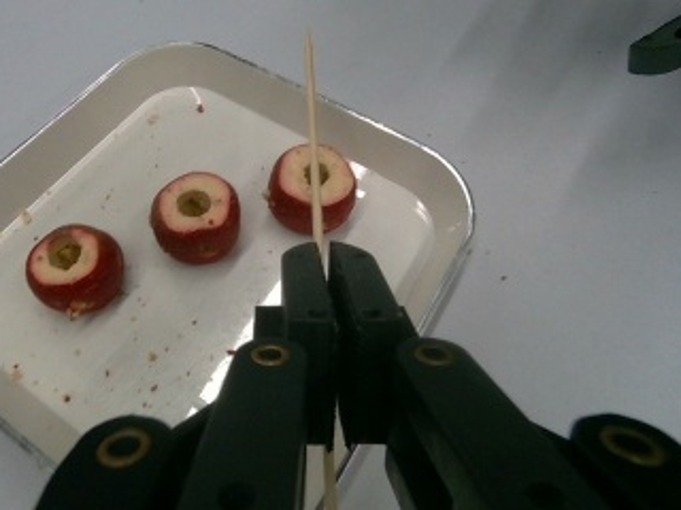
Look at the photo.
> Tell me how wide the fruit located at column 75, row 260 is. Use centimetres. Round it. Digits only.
3
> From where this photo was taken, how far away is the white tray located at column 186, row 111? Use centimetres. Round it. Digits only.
20
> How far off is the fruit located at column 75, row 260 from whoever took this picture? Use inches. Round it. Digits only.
6
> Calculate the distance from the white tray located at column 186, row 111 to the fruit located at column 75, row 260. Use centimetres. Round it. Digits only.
8
